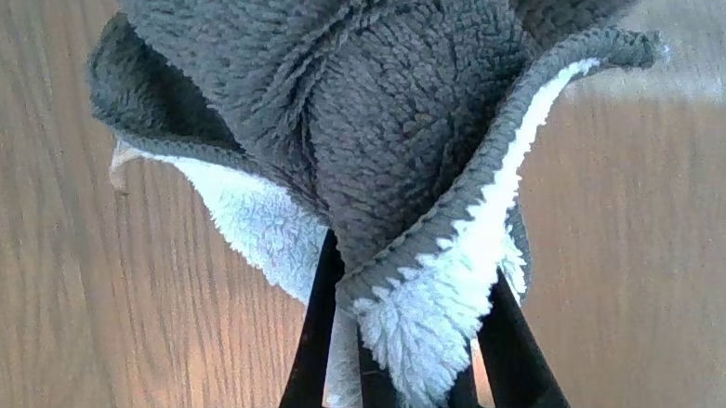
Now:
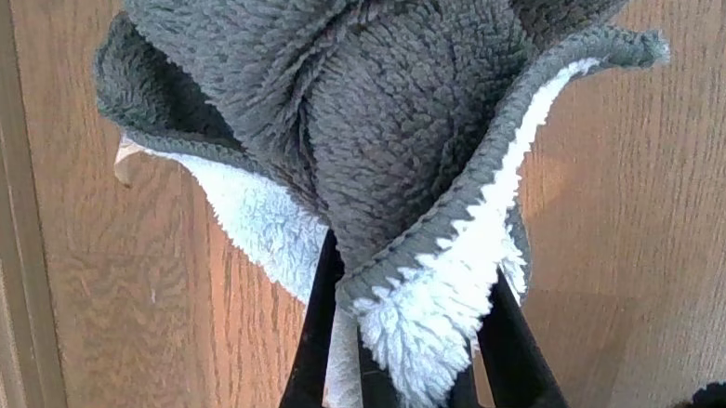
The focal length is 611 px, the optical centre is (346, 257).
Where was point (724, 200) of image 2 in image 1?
[692, 336]
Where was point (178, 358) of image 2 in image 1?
out of view
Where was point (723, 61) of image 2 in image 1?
[688, 203]
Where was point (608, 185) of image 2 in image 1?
[568, 330]
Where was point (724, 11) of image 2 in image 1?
[688, 154]
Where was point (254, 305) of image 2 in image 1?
out of view
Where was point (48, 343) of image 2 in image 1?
out of view
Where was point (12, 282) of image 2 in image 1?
out of view
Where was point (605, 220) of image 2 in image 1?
[566, 364]
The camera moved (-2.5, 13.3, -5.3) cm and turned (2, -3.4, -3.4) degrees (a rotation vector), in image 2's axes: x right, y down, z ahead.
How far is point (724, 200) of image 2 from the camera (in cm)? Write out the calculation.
Match in image 1: (692, 336)
Lens distortion: small
With the camera's turn undone = (692, 336) rotated by (-2, 3.4, 3.4) degrees = (738, 383)
Shift in y = 383 − 200 = 183 px
Pixels from centre = 383 − 257 = 126 px
Depth = (focal length × move down − pixels from centre × move ahead) / shift = (611 × 13.3 − 126 × (-5.3)) / 183 = (8126.3 − (-667.8)) / 183 = 8794.1 / 183 = 48.1 cm
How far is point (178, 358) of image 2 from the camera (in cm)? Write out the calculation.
Match in image 1: out of view, so can't triangulate
Depth ≈ 54.1 cm
